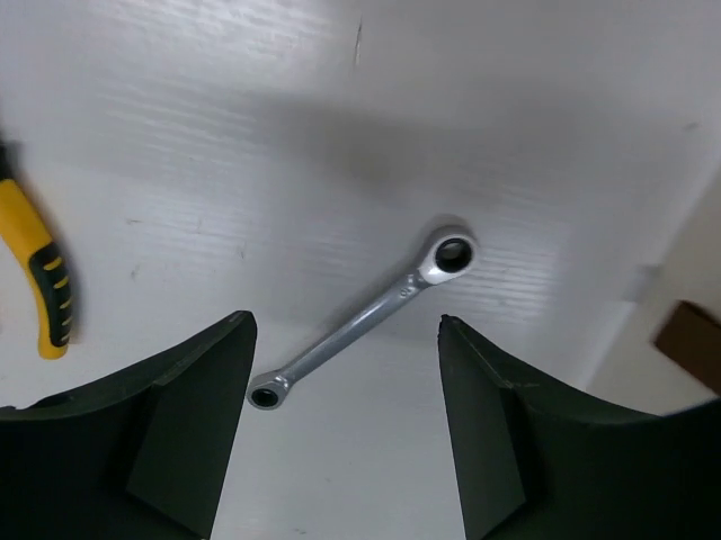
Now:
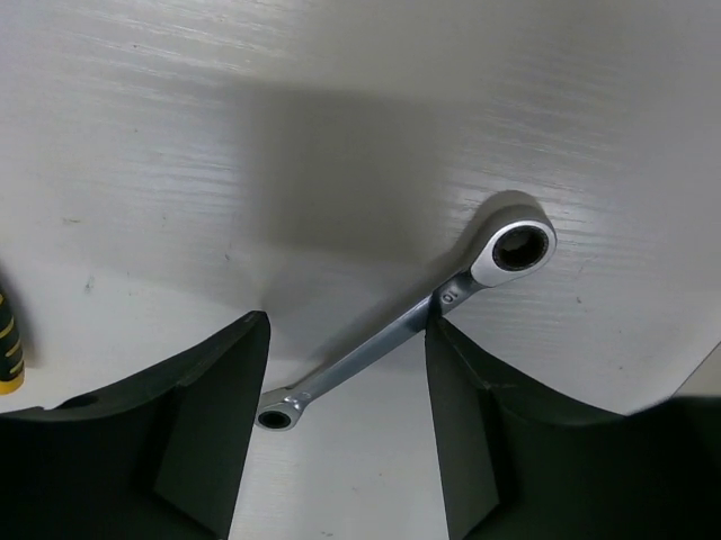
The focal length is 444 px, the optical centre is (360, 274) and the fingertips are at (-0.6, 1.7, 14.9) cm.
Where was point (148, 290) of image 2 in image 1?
[178, 279]
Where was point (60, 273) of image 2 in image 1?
[114, 262]
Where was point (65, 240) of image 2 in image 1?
[122, 236]
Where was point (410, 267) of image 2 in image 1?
[376, 267]
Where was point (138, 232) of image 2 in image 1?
[177, 232]
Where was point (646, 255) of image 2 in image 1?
[544, 266]
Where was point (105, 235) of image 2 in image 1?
[153, 234]
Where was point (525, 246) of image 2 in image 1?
[458, 255]
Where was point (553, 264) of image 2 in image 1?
[477, 269]
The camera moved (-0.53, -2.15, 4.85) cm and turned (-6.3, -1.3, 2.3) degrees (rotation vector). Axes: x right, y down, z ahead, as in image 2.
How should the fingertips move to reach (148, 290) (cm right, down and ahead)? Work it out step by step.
In image 1: (178, 279)
Lens distortion: small
With the camera's turn undone = (178, 279) rotated by (6.3, 1.3, -2.3) degrees = (188, 237)
Shift in y = 237 - 290 = -53 px
Pixels from centre = 237 - 274 = -37 px
Depth = (focal length * move down - pixels from centre * move ahead) / shift = (444 * (-2.15) - (-37) * 4.85) / (-53) = (-954.6 - (-179.45)) / (-53) = -775.15 / (-53) = 14.6 cm
Right of the camera = (x - centre x) * depth / focal length = (148 - 360) * 14.6 / 444 = -7.0 cm
Down from the camera = (y - centre y) * depth / focal length = (290 - 274) * 14.6 / 444 = 0.5 cm
From the fingertips = (right, down, depth) - fingertips = (-7.0, 0.5, 14.6) - (-0.6, 1.7, 14.9) = (-6.4, -1.2, -0.3) cm
Is that point where the fingertips would close? no
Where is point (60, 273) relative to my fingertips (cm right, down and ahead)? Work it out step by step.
In image 1: (114, 262)
Lens distortion: small
With the camera's turn undone = (114, 262) rotated by (6.3, 1.3, -2.3) degrees = (124, 223)
Shift in x = 124 - 60 = 64 px
Pixels from centre = 124 - 360 = -236 px
Depth = (focal length * move right - pixels from centre * move ahead) / shift = (444 * (-0.53) - (-236) * 4.85) / 64 = (-235.32 - (-1144.6)) / 64 = 909.28 / 64 = 14.2 cm
Right of the camera ≈ -9.8 cm
Down from the camera ≈ 0.0 cm
From the fingertips = (right, down, depth) - fingertips = (-9.8, 0.0, 14.2) - (-0.6, 1.7, 14.9) = (-9.2, -1.7, -0.7) cm
Is that point where the fingertips would close? no
